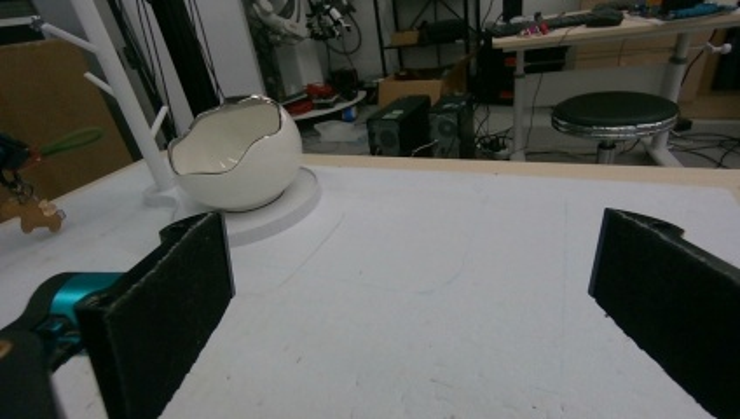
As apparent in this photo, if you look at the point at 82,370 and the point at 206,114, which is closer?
the point at 82,370

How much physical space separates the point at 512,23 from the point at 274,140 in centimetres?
130.9

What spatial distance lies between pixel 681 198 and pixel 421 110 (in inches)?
61.87

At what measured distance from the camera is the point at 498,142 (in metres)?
2.067

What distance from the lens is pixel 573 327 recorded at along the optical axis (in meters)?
0.226

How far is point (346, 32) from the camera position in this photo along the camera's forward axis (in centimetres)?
305.4

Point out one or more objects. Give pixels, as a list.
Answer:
- bowl (236,157)

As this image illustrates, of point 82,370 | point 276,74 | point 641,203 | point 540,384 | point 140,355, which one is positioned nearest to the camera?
point 140,355

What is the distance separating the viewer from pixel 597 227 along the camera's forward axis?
0.305 meters

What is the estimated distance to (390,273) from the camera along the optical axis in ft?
0.971

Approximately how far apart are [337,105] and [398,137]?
1.379 meters

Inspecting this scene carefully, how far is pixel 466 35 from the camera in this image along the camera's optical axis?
9.134 ft

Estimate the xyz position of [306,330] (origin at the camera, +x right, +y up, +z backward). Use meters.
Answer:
(-0.043, -0.083, -0.257)

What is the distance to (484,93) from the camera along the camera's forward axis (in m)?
2.741

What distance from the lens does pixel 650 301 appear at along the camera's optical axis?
74 mm

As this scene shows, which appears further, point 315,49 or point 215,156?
point 315,49

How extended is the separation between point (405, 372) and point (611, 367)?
4.32 inches

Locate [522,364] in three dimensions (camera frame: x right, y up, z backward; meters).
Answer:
(0.085, -0.086, -0.210)
